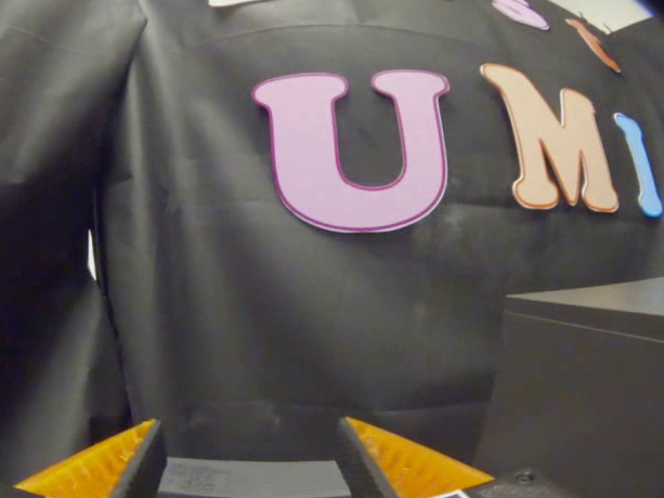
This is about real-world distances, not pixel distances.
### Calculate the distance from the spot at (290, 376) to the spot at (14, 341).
about 30.2 centimetres

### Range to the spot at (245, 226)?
about 37.6 centimetres

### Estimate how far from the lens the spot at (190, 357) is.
about 34.5 centimetres

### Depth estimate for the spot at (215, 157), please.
about 37.8 centimetres

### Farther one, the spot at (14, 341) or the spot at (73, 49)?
the spot at (73, 49)

